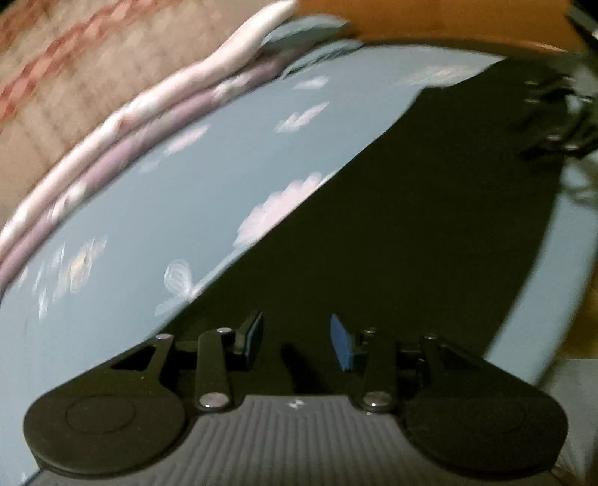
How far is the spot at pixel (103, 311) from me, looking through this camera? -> 31.1 cm or so.
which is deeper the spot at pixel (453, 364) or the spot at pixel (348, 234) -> The spot at pixel (348, 234) lies farther out.
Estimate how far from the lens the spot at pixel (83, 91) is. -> Somewhere near 148.6 cm.
